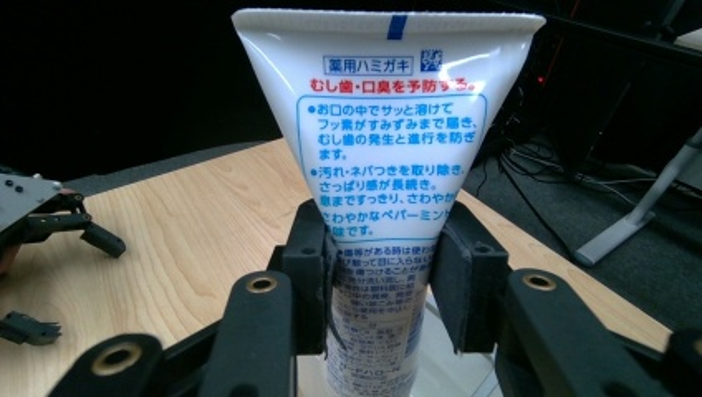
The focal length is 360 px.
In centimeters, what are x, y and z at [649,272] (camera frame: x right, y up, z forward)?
(109.2, -27.0, 130.3)

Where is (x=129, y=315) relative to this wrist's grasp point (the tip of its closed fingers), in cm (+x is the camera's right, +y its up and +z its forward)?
(-20.9, -10.0, 21.2)

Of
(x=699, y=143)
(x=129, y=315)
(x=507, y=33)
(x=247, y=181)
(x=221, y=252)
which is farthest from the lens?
(x=699, y=143)

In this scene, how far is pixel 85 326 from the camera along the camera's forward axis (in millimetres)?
313

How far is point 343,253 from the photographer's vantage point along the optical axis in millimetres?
86

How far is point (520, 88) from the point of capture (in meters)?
1.763

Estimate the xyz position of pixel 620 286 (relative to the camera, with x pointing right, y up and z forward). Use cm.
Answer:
(93.7, -30.9, 124.1)

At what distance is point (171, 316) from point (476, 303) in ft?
1.071

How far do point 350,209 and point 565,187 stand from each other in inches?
74.60

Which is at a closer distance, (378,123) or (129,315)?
(378,123)

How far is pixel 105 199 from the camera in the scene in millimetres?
438

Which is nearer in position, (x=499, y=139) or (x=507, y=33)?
(x=507, y=33)

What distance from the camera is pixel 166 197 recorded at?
448 mm

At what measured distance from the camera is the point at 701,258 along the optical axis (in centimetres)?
137.2

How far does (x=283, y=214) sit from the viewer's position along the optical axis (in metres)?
0.440

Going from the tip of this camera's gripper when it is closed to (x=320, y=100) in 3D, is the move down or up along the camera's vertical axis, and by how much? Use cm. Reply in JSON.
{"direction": "up", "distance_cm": 2.7}

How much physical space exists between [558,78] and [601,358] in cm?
209.1

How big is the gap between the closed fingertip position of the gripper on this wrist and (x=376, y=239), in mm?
29

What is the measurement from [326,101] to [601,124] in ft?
6.158

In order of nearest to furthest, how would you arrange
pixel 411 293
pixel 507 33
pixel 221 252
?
pixel 507 33 < pixel 411 293 < pixel 221 252

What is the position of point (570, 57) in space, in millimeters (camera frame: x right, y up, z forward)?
(1044, 671, 1696)

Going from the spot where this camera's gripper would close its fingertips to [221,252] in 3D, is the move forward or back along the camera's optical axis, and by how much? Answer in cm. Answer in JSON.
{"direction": "forward", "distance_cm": 27.5}

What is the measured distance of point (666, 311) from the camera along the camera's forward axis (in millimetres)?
1178

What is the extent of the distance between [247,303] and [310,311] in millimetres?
16

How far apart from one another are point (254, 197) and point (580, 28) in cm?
96.6

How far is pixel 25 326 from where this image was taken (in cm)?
27.8

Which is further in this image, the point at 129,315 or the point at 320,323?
the point at 129,315
